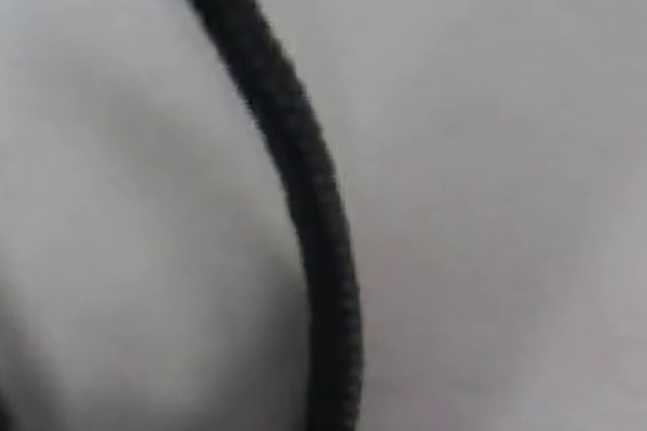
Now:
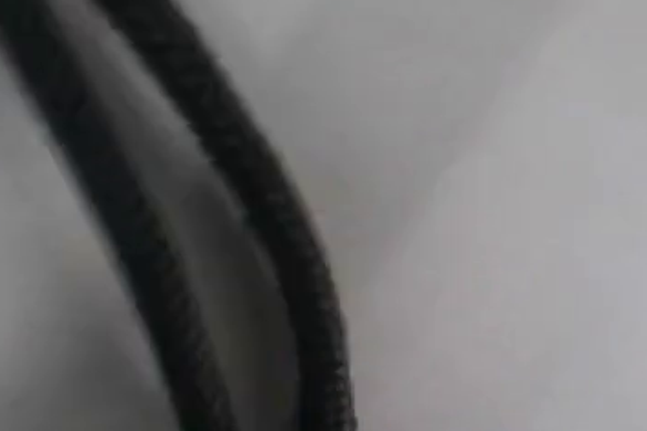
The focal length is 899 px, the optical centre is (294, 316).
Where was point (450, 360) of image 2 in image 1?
out of view
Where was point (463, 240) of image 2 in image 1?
out of view
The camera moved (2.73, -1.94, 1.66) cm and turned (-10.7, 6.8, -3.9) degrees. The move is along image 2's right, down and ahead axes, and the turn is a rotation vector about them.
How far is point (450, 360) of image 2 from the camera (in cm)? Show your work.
In image 1: out of view, so can't triangulate
Depth ~ 11.7 cm
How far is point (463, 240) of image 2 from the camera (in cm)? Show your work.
In image 1: out of view, so can't triangulate
Depth ~ 11.1 cm
